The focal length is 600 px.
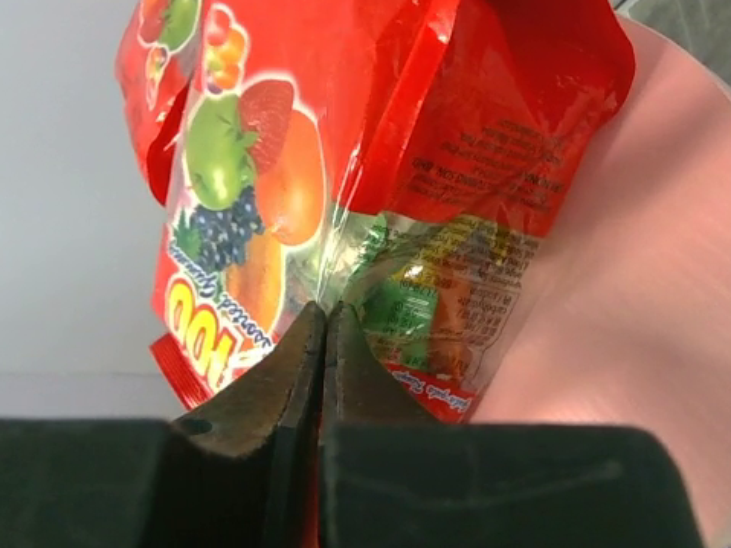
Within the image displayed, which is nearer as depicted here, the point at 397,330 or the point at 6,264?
the point at 397,330

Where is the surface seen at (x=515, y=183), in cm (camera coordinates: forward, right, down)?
(13.9, 3.5, -2.1)

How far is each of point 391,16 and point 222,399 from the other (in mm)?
82

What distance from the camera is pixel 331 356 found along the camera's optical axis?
0.107 m

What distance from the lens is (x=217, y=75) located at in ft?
0.571

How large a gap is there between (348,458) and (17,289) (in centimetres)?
79.6

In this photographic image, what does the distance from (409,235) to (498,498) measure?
10.3cm

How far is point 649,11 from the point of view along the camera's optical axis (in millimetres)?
534

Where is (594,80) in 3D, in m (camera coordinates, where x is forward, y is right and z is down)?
(0.139, 0.053, -0.045)

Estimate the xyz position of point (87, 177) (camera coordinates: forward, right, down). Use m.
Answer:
(0.591, -0.280, -0.097)

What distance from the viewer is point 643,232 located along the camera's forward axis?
140mm

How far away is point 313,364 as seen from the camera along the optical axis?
4.05 inches

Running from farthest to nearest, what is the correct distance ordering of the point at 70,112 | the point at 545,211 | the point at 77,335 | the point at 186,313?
the point at 77,335 → the point at 70,112 → the point at 186,313 → the point at 545,211

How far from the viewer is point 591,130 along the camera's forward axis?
146 millimetres

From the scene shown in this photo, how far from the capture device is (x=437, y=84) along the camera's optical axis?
0.118 meters

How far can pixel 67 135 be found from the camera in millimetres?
539

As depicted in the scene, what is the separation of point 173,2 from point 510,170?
0.205 m

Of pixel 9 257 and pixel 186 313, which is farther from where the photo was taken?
pixel 9 257

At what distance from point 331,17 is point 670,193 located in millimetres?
87

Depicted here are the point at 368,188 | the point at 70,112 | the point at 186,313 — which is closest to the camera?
the point at 368,188

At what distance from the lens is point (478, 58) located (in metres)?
0.121

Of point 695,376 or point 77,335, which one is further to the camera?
point 77,335

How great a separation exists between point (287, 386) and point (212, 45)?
0.125m
